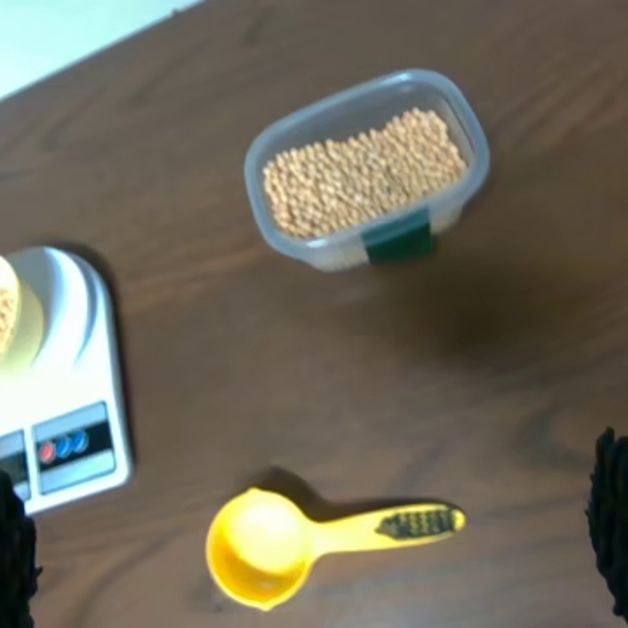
(1) how much the gripper must go left-right, up-down and front-back for touching the yellow scoop at column 295, row 536? Reply in plain English.
Solution: The arm brings its fingertips to the yellow scoop at column 295, row 536 by translating the gripper 0.1 in to the right, 7.9 in down and 7.5 in forward.
